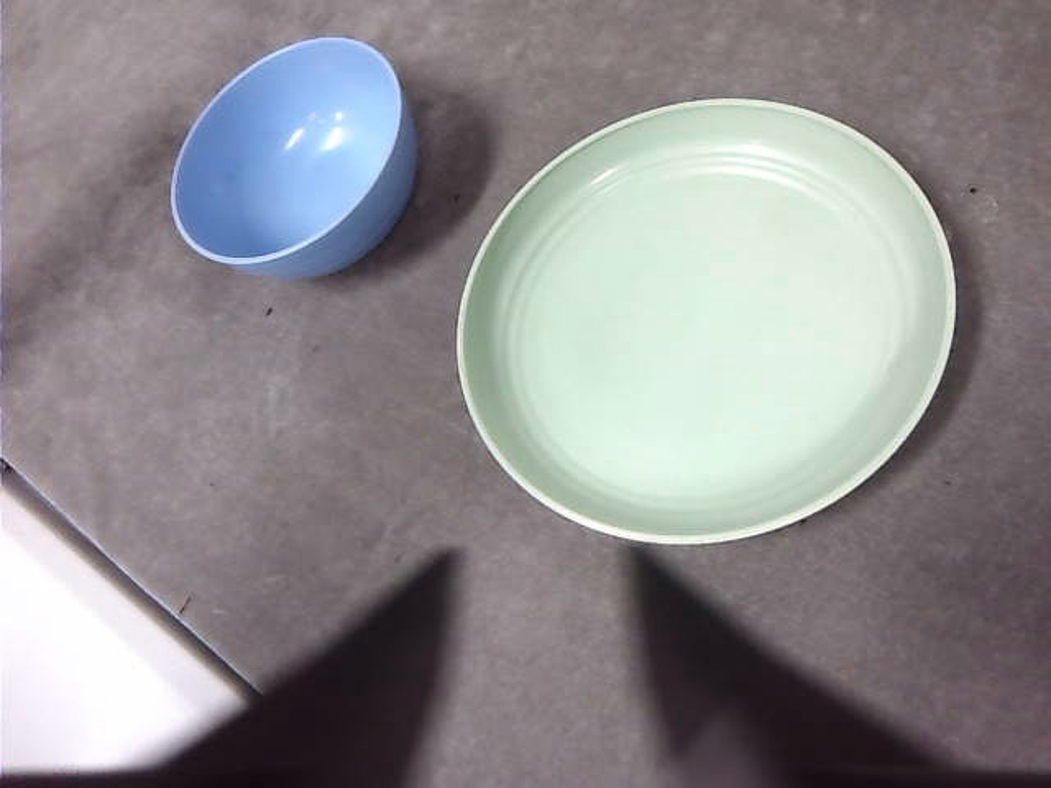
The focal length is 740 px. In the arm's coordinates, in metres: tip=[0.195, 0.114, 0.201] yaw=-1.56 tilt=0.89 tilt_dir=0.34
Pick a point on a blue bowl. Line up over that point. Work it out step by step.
Blue bowl: pixel (293, 176)
Spot straight below the gripper: (714, 672)
Error right in the image ~ -0.206 m
Error up in the image ~ 0.269 m
Image right, in the arm's axes = (cos(yaw), sin(yaw)) = (cos(-1.56), sin(-1.56)) = (0.011, -1.000)
Image up, in the arm's axes = (-sin(yaw), cos(yaw)) = (1.000, 0.011)
Move = error right * image right + error up * image up = -0.206 * (0.011, -1.000) + 0.269 * (1.000, 0.011) = (0.267, 0.209) m
Target = tip + move = (0.195, 0.114) + (0.267, 0.209) = (0.462, 0.323) m
Distance to move = sqrt(0.267**2 + 0.209**2) = 0.339 m
Lined up before moving (within 0.02 m)? 0.339 >= 0.02, so no
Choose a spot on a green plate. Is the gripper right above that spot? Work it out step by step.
Green plate: pixel (710, 304)
Spot straight below the gripper: (714, 672)
Error right in the image ~ 0.015 m
Error up in the image ~ 0.149 m
Image right, in the arm's axes = (cos(yaw), sin(yaw)) = (cos(-1.56), sin(-1.56)) = (0.011, -1.000)
Image up, in the arm's axes = (-sin(yaw), cos(yaw)) = (1.000, 0.011)
Move = error right * image right + error up * image up = 0.015 * (0.011, -1.000) + 0.149 * (1.000, 0.011) = (0.149, -0.013) m
Target = tip + move = (0.195, 0.114) + (0.149, -0.013) = (0.344, 0.101) m
Distance to move = sqrt(0.149**2 + (-0.013)**2) = 0.150 m
Lined up (within 0.02 m)? 0.150 >= 0.02, so no
